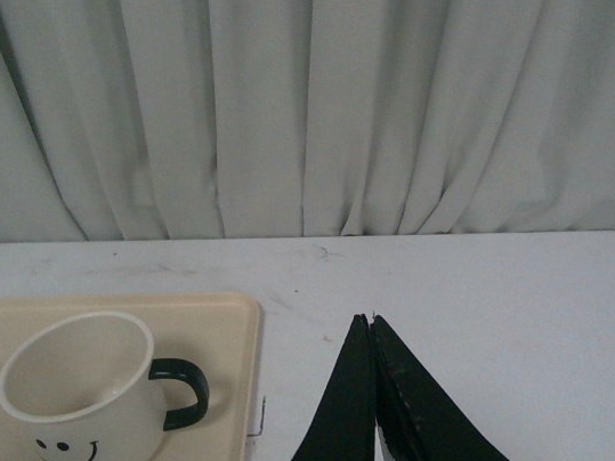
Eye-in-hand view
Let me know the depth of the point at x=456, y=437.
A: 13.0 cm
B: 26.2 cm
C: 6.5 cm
C: 6.5 cm
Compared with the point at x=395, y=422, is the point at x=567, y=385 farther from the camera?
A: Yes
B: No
A: Yes
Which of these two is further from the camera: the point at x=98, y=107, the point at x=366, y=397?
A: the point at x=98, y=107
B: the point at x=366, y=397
A: the point at x=98, y=107
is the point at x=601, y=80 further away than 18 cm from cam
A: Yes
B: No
A: Yes
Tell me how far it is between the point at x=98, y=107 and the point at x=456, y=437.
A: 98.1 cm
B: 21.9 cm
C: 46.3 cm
C: 46.3 cm
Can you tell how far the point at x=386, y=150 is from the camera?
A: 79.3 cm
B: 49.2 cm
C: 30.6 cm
B: 49.2 cm
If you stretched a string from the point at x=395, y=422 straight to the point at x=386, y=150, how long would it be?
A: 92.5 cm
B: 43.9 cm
B: 43.9 cm
